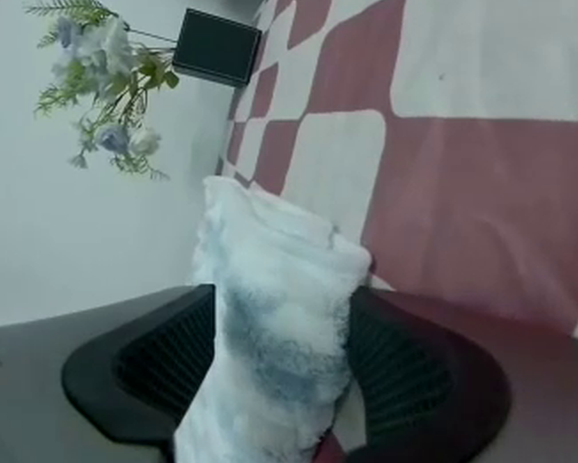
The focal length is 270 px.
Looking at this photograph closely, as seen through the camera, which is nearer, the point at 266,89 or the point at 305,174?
the point at 305,174

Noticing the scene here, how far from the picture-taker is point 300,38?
19.1 cm

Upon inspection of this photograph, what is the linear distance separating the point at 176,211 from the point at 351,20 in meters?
0.514

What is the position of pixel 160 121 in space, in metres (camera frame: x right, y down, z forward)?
(-0.259, -0.209, 0.465)

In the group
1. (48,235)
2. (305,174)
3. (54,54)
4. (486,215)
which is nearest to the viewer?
(486,215)

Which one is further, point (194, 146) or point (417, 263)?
point (194, 146)

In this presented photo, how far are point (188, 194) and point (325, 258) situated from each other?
0.497 metres

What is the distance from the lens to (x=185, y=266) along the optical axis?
0.596m

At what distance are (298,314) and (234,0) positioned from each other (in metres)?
0.610

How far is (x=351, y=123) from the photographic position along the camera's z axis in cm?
12.3

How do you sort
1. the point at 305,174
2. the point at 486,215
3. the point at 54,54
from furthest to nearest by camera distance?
the point at 54,54 > the point at 305,174 > the point at 486,215

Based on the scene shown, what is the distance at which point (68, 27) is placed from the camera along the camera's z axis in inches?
7.11

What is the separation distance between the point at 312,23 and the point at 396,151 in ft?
0.511

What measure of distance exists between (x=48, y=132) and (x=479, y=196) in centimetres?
64.7

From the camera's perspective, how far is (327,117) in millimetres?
145

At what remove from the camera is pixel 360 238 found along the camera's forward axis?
114 mm

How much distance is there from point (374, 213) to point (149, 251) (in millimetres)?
564

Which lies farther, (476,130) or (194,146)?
(194,146)

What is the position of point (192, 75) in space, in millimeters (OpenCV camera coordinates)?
(-146, -226, 334)

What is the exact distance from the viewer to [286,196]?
7.45 inches

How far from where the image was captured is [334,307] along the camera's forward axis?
0.338 ft

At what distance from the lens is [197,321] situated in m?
0.093

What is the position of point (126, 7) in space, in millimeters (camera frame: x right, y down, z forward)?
(-329, -422, 352)
